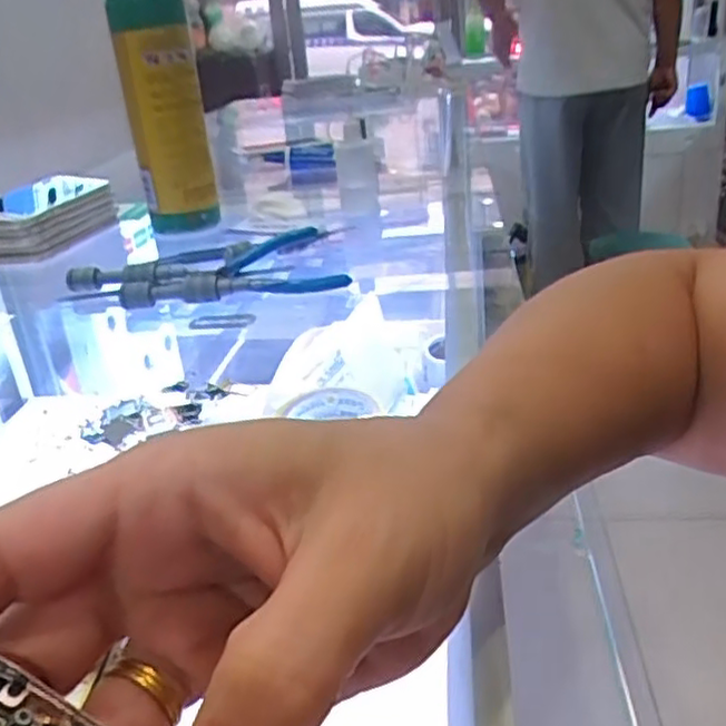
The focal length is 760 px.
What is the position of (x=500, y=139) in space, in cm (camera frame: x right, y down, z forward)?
(48.2, -78.2, 264.7)

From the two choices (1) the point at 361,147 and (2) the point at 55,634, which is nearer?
(2) the point at 55,634

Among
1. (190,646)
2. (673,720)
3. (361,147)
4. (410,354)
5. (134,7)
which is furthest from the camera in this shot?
(673,720)

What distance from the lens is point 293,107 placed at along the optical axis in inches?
73.14

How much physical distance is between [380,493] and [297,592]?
0.027 meters

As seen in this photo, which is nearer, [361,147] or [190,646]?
[190,646]

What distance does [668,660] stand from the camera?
121.2 cm

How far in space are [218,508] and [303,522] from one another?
0.054ft

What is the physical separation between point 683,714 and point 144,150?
45.48 inches

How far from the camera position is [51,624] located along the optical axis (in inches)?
5.70

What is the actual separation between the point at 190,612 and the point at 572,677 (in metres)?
1.163

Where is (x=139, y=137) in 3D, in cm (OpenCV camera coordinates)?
(-19.2, -19.4, 64.9)

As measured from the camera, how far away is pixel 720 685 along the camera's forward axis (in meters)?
1.199

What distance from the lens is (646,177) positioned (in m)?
2.735

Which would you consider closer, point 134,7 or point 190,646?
point 190,646

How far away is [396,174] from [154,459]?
2.596 meters

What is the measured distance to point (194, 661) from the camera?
15.6 cm

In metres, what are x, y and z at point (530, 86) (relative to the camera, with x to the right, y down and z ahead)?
(0.476, -0.785, 2.144)

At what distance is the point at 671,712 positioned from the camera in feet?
3.945

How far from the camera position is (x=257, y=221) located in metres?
0.684

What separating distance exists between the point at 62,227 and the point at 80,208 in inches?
1.04

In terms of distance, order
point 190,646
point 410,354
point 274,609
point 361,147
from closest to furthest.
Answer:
point 274,609 < point 190,646 < point 361,147 < point 410,354

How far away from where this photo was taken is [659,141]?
105.23 inches
